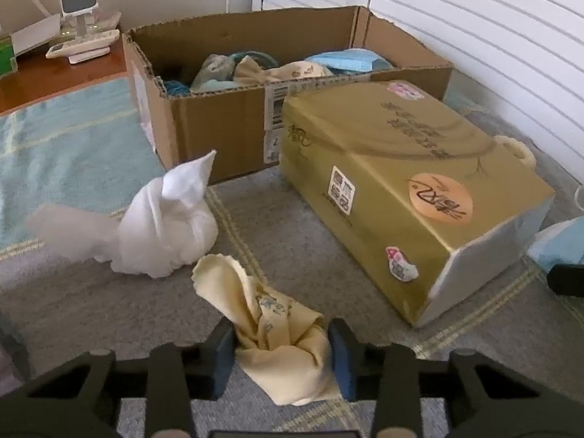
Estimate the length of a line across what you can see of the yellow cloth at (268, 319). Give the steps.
Actual size: about 6.2 cm
Opposite edges: (232, 257), (316, 400)
Size in pixels = sqrt((316 - 232)^2 + (400 - 257)^2) = 166 px
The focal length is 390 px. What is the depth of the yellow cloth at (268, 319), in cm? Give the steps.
Distance from the camera = focal length * actual size / size in pixels = 390 * 6.2 / 166 = 14.6 cm
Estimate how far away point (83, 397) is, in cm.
6.8
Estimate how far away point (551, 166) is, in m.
0.28
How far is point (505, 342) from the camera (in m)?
0.17
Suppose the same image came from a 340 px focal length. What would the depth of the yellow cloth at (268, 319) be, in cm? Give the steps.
Distance from the camera = focal length * actual size / size in pixels = 340 * 6.2 / 166 = 12.7 cm
